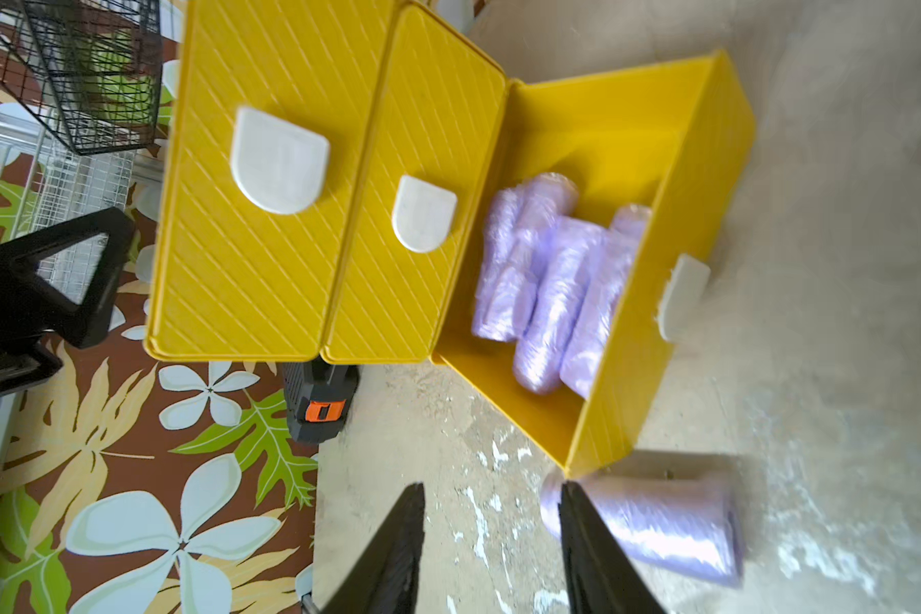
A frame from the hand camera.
Q1. Depth of the lilac roll at pixel (540, 348) from the viewer?
A1. approximately 8.8 inches

Q2. Does the end effector need a leftward or rightward shift to align with the lilac roll at pixel (540, 348)?
A2. right

